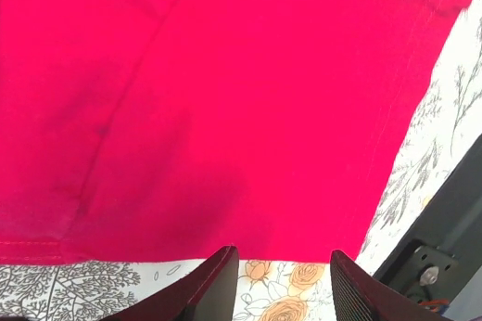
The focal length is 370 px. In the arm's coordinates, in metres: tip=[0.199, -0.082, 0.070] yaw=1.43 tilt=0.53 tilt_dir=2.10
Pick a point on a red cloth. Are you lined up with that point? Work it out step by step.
Red cloth: at (177, 122)
Going straight down, the gripper lands at: (236, 193)
Offset right in the picture ≈ -0.025 m
Offset up in the picture ≈ 0.043 m
Picture right, in the arm's axes = (cos(yaw), sin(yaw)) = (cos(1.43), sin(1.43)) = (0.140, 0.990)
Picture up, in the arm's axes = (-sin(yaw), cos(yaw)) = (-0.990, 0.140)
Move = offset right × picture right + offset up × picture up = -0.025 × (0.140, 0.990) + 0.043 × (-0.990, 0.140) = (-0.046, -0.019) m
Target = tip + move = (0.199, -0.082) + (-0.046, -0.019) = (0.153, -0.101) m
Distance to move = √((-0.046)² + (-0.019)²) = 0.050 m
Lined up (within 0.02 m)? 0.050 ≥ 0.02, so no
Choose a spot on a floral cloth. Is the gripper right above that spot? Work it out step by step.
Floral cloth: at (285, 315)
Going straight down, the gripper lands at: (236, 193)
Offset right in the picture ≈ 0.030 m
Offset up in the picture ≈ -0.110 m
Picture right, in the arm's axes = (cos(yaw), sin(yaw)) = (cos(1.43), sin(1.43)) = (0.140, 0.990)
Picture up, in the arm's axes = (-sin(yaw), cos(yaw)) = (-0.990, 0.140)
Move = offset right × picture right + offset up × picture up = 0.030 × (0.140, 0.990) + (-0.110) × (-0.990, 0.140) = (0.113, 0.014) m
Target = tip + move = (0.199, -0.082) + (0.113, 0.014) = (0.312, -0.068) m
Distance to move = √(0.113² + 0.014²) = 0.114 m
Lined up (within 0.02 m)? 0.114 ≥ 0.02, so no
